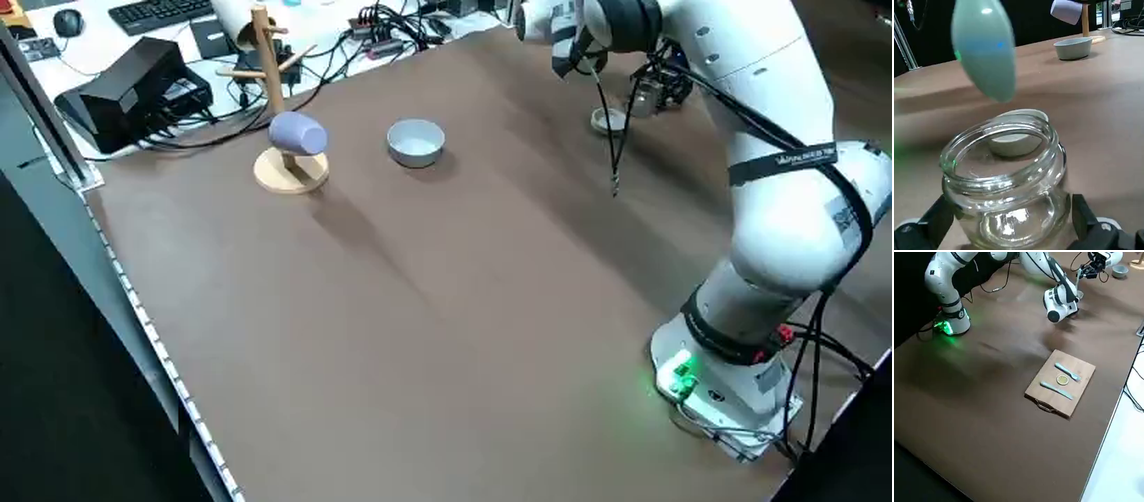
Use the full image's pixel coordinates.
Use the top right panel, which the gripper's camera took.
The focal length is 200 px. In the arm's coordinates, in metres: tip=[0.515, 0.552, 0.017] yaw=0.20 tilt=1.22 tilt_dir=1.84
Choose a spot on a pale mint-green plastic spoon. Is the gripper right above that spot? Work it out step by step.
Pale mint-green plastic spoon: at (984, 49)
Spot straight below the gripper: (1014, 196)
Offset right in the picture ≈ -0.011 m
Offset up in the picture ≈ 0.083 m
Picture right, in the arm's axes = (cos(yaw), sin(yaw)) = (cos(0.20), sin(0.20)) = (0.980, 0.199)
Picture up, in the arm's axes = (-sin(yaw), cos(yaw)) = (-0.199, 0.980)
Move = offset right × picture right + offset up × picture up = -0.011 × (0.980, 0.199) + 0.083 × (-0.199, 0.980) = (-0.027, 0.079) m
Goal = tip + move = (0.515, 0.552) + (-0.027, 0.079) = (0.488, 0.631) m
Length of the move = √((-0.027)² + 0.079²) = 0.083 m
Lined up (within 0.02 m)? 0.083 ≥ 0.02, so no
